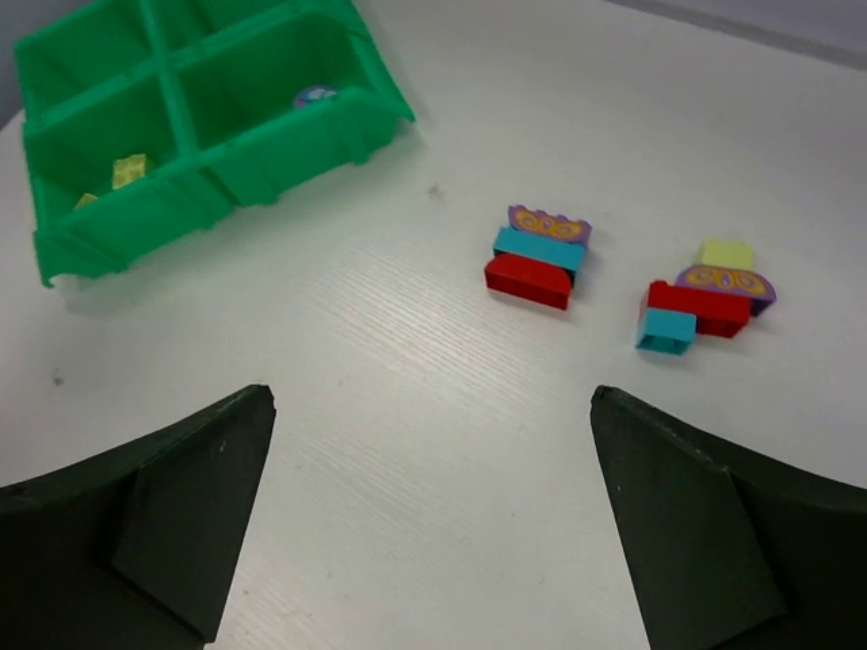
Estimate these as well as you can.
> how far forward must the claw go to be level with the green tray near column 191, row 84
Along the tool axis, the green tray near column 191, row 84 sits beyond the tool tip by 0.373 meters.
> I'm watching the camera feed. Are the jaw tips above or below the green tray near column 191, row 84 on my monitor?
The jaw tips appear below the green tray near column 191, row 84 in the camera image.
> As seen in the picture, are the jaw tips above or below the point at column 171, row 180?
The jaw tips appear below the point at column 171, row 180 in the picture.
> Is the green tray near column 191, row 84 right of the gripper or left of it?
With respect to the fingers, the green tray near column 191, row 84 is located on the left.
